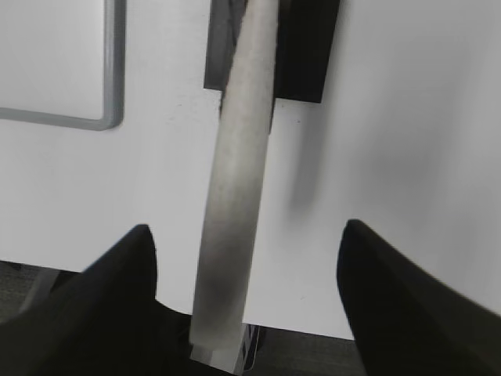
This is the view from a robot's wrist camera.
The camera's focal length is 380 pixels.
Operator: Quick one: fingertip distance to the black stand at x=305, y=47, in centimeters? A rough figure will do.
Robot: Something like 16 cm.
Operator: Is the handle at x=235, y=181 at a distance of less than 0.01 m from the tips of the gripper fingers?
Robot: no
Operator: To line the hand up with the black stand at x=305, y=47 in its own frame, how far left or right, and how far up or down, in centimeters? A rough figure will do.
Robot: Go 4 cm right and 5 cm up.
